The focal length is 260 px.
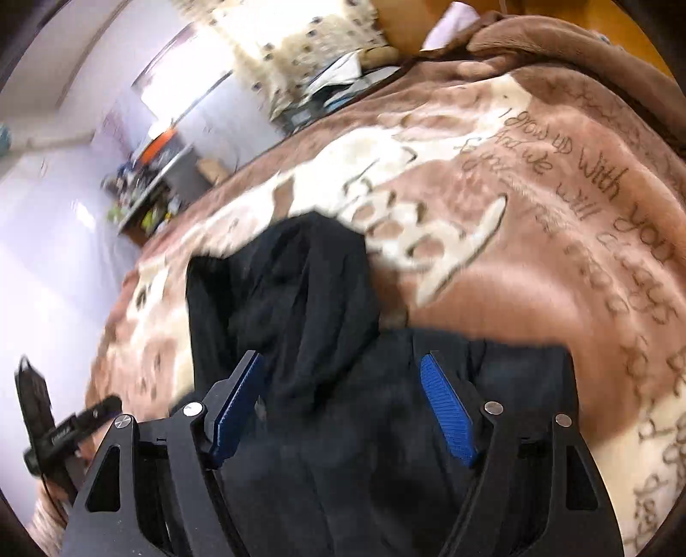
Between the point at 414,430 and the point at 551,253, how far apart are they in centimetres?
21.0

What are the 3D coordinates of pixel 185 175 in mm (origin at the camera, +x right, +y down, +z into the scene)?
(-996, -718, 1366)

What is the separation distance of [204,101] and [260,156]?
3.429 ft

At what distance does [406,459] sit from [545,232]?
0.255 m

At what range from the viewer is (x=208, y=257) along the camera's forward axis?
33.6cm

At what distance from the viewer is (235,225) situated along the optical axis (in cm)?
62.7

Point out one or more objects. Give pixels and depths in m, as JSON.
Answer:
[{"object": "blanket", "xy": [535, 256], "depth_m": 0.211}]

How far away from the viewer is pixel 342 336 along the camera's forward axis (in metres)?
0.222

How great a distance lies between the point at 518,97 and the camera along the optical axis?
0.292 meters

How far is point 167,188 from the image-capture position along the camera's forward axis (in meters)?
1.425

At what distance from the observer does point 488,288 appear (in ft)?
0.736

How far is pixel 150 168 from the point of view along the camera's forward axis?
1308 mm

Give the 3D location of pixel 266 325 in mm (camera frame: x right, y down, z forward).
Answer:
(-83, 42, 284)

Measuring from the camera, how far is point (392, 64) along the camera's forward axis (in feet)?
3.146

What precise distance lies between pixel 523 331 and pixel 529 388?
0.059 meters

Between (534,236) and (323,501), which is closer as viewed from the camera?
(323,501)

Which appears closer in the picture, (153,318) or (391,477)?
(391,477)

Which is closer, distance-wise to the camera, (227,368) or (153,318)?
(227,368)
